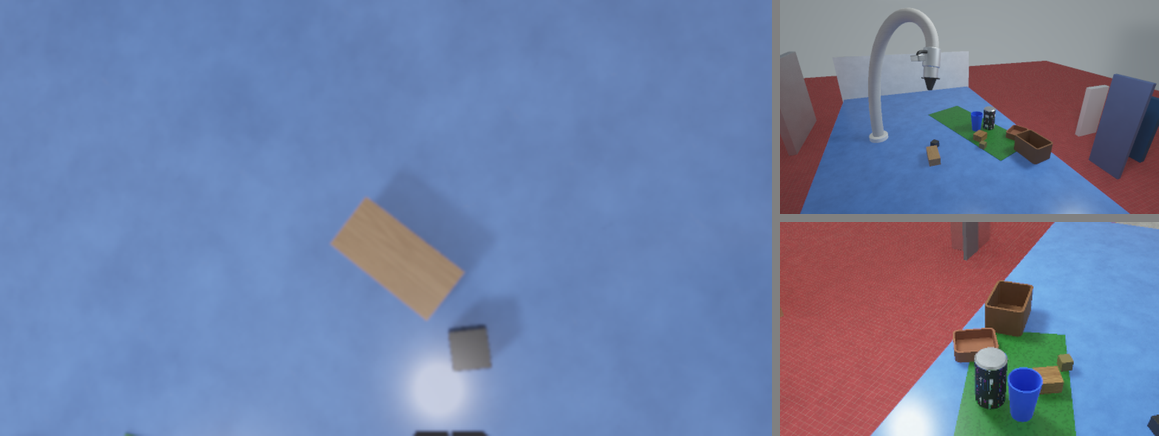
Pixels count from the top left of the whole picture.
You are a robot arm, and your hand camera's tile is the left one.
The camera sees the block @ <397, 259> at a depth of 393 mm.
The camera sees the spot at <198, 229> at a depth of 459 mm.
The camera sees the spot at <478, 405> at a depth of 404 mm.
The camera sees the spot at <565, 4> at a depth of 426 mm.
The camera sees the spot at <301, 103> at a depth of 455 mm.
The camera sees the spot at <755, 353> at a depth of 375 mm.
